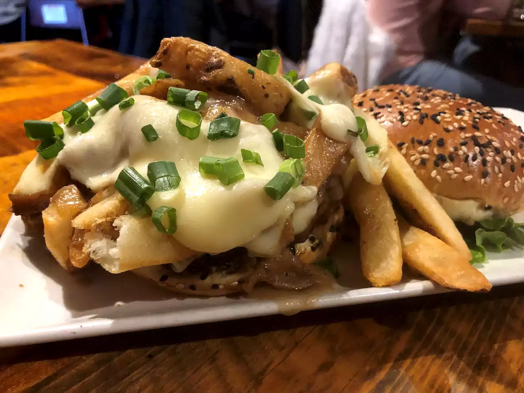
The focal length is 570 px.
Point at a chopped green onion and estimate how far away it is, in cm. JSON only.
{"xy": [222, 168], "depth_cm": 19.2}
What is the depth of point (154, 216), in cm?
18.8
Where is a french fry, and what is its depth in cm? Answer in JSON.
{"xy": [422, 201], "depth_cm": 23.2}
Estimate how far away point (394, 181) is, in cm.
23.5
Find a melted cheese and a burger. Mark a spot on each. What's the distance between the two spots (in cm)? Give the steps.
Melted cheese: at (195, 192), depth: about 19.2 cm
Burger: at (200, 173), depth: about 19.6 cm
Offset across the image: about 0.7 cm
Depth offset = 19.6 - 19.2 = 0.4 cm
Straight-line distance = sqrt(offset across the image^2 + depth offset^2) = sqrt(0.7^2 + 0.4^2) = 0.8 cm
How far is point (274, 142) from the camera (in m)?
0.21
